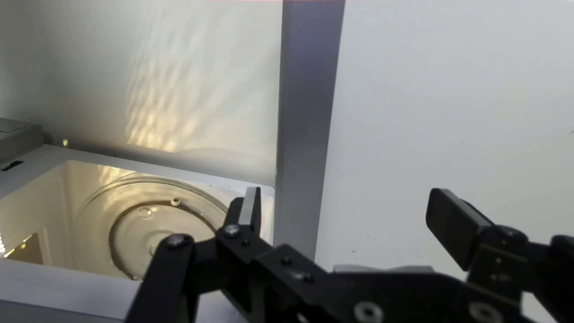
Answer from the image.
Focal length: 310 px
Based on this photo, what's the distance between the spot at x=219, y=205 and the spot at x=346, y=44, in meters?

Approximately 0.268 meters.

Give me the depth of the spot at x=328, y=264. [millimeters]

Around 524 millimeters.

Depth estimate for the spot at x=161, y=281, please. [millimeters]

Maybe 88 millimeters.

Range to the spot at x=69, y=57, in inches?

15.6 inches or so.

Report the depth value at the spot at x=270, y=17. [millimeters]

Roughly 372 millimeters from the viewpoint.

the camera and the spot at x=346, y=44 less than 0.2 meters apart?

no

